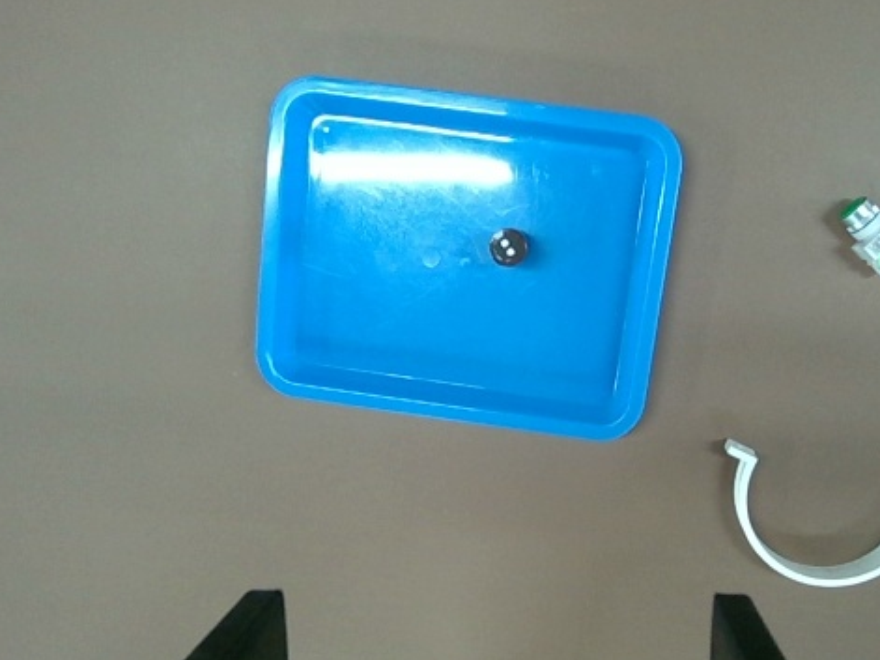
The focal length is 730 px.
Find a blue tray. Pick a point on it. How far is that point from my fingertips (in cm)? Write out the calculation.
Where the fingertips would meet: at (498, 635), depth ≈ 16.4 cm
Blue tray: at (391, 307), depth ≈ 62.9 cm
Ahead = object depth - fingertip depth = 62.9 - 16.4 = 46.5 cm
Right of the fingertips ≈ -12.2 cm
Down from the fingertips ≈ -10.9 cm
Straight-line distance = √(ahead² + right² + down²) = √(46.5² + (-12.2)² + (-10.9)²) = 49.3 cm
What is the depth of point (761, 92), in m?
0.58
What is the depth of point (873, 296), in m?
0.60
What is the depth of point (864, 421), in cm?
62.3
